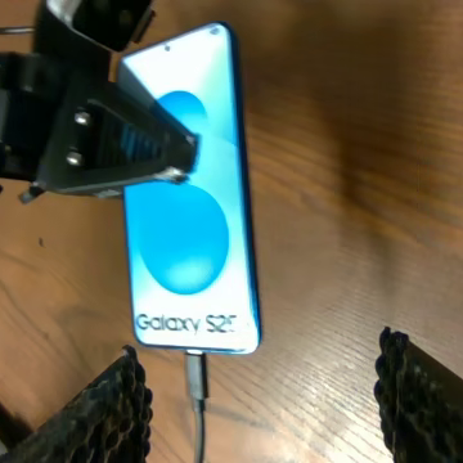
- State whether the phone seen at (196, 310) appears left or right of the gripper.
- Left.
- how far is the phone in front of gripper along the direction its pointing
Report lengths in millimeters.
- Approx. 98 mm.
